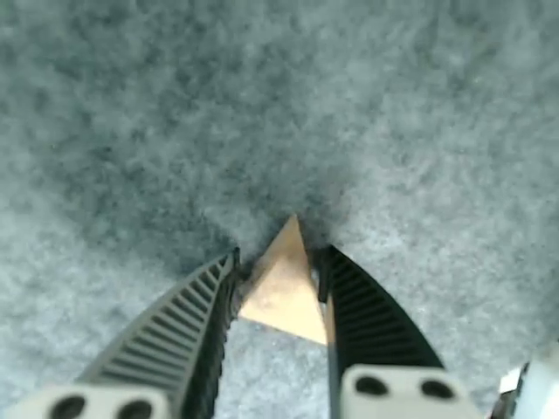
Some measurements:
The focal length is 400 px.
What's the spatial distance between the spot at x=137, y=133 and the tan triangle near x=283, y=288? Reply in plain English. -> 0.061 meters
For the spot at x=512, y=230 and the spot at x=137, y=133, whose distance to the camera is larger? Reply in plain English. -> That would be the spot at x=512, y=230.
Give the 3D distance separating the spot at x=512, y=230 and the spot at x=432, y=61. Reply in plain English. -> About 0.069 meters.
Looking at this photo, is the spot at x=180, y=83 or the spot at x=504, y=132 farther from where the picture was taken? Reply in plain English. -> The spot at x=504, y=132 is the farther one.
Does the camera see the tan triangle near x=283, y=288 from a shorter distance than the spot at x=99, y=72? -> No
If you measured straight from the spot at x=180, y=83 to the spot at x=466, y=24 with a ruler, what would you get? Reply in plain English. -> It's about 0.072 meters.
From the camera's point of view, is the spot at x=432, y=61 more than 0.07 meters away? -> Yes
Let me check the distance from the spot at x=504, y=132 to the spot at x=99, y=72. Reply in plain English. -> Roughly 0.112 meters.
